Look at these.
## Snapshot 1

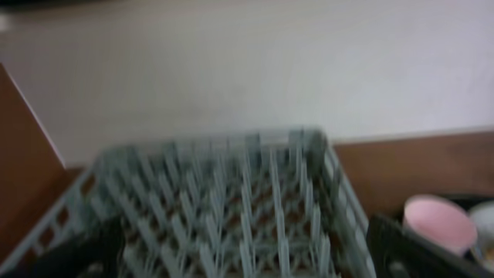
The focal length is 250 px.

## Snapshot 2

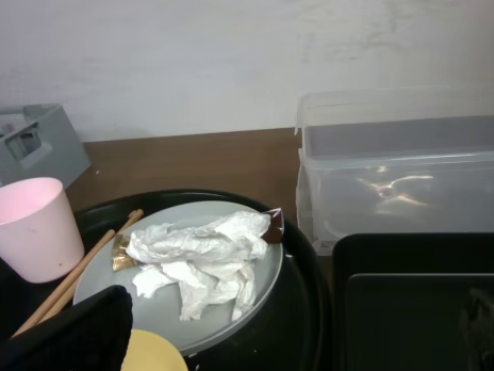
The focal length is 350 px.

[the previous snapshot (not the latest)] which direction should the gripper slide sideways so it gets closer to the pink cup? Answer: Right.
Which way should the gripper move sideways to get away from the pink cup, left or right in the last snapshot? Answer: Right.
